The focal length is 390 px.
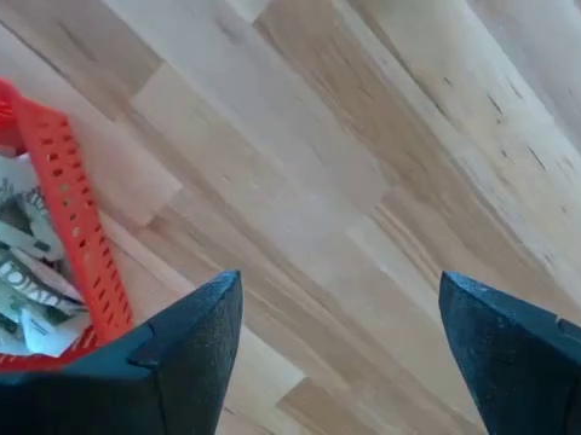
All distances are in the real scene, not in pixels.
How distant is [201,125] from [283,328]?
13.7 cm

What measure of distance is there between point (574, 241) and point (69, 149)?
30.6cm

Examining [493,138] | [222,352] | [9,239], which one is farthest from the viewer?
[493,138]

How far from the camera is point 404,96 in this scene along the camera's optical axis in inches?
8.61

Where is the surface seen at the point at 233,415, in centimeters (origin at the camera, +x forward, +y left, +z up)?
(27.6, 4.0, -13.9)

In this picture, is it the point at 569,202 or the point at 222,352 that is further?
the point at 569,202

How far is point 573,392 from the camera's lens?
0.192 ft

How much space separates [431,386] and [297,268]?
5.31 inches

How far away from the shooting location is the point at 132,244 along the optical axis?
238 millimetres

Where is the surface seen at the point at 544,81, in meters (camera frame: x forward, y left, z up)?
(0.219, -0.146, 0.078)

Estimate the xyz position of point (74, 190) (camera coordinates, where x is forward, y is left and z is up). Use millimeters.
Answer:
(198, 106, 13)

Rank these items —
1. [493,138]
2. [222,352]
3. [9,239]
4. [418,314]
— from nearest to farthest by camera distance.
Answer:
[222,352], [9,239], [493,138], [418,314]

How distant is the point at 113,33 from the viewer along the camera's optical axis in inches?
8.05

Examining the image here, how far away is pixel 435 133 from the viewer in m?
0.225

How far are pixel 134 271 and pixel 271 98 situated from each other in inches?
5.17

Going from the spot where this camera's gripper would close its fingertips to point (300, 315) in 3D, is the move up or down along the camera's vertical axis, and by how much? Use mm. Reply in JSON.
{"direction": "down", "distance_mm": 45}

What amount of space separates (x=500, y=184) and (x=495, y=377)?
0.187 m

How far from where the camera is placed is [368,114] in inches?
8.70

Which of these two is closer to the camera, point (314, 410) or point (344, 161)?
point (344, 161)

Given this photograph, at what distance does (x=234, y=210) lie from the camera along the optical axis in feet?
0.768

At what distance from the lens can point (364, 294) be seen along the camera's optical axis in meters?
0.253

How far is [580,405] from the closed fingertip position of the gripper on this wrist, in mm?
60

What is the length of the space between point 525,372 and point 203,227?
0.193 metres

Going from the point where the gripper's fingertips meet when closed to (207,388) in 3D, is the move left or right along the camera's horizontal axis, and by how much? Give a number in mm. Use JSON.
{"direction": "left", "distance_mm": 32}

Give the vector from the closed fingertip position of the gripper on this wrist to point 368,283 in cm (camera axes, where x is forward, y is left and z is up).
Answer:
(14.3, -3.5, -2.3)

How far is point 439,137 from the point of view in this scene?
226 mm

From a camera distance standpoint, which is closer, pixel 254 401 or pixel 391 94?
pixel 391 94
